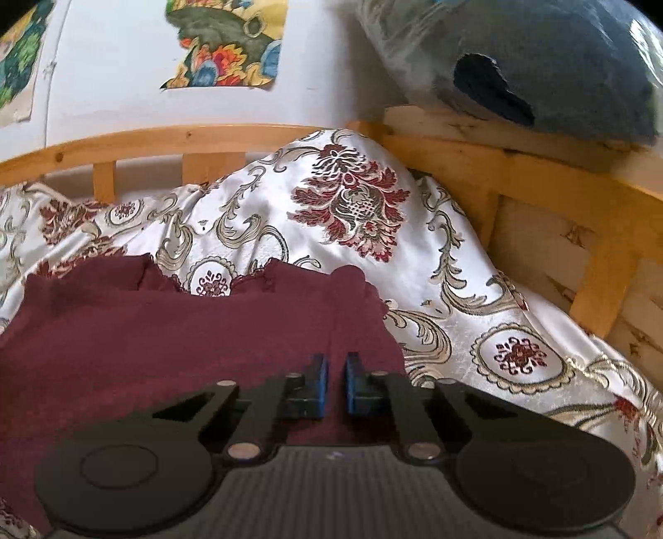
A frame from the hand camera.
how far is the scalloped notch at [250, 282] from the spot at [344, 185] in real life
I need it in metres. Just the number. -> 0.185
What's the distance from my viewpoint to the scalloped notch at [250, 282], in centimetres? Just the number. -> 27.4
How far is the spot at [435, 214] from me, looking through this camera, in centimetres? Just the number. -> 36.9
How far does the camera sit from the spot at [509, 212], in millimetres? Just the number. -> 316
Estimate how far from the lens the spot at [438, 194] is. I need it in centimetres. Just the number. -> 37.8
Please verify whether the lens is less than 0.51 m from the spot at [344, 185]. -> Yes.
